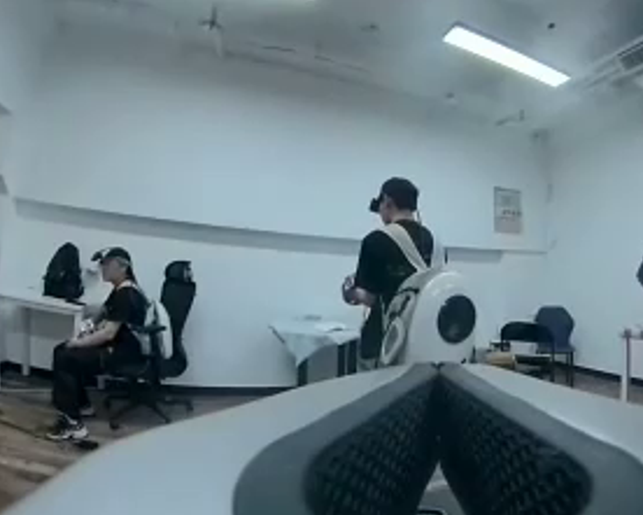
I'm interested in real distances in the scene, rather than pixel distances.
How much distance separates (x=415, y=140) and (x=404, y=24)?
4.517ft

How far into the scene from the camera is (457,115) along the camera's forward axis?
3.95 meters

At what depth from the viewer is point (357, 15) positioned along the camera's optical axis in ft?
9.40

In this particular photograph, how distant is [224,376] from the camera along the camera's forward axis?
11.506ft

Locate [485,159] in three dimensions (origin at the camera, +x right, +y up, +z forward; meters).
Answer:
(2.056, 1.225, 4.005)

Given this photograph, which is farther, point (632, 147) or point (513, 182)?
point (513, 182)

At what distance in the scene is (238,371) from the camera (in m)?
3.54

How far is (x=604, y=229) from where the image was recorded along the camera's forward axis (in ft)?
10.53

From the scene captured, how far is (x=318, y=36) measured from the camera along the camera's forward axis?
3.23 metres

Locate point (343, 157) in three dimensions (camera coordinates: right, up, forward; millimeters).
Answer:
(211, 1072, 3726)

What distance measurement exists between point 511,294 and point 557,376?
115.3 cm

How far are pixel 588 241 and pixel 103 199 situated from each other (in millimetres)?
5277

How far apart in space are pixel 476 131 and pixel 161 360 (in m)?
4.14

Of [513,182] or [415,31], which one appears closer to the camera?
[415,31]

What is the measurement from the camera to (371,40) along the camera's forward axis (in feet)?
10.53

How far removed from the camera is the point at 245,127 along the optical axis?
357.1 centimetres

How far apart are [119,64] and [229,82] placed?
1.19 metres

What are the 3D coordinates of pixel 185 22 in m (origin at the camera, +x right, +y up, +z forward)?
(-1.547, 2.302, 3.209)

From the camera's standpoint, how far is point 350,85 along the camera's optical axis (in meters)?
3.74

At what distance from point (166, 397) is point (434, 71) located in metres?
4.25
